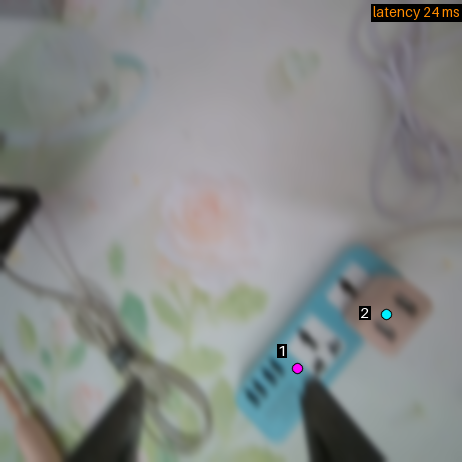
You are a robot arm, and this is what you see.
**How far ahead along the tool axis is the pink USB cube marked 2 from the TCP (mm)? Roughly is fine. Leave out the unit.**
59

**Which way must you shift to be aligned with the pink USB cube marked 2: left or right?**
right

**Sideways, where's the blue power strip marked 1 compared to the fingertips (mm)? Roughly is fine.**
58 to the right

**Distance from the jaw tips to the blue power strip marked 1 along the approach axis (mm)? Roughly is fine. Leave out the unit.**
81

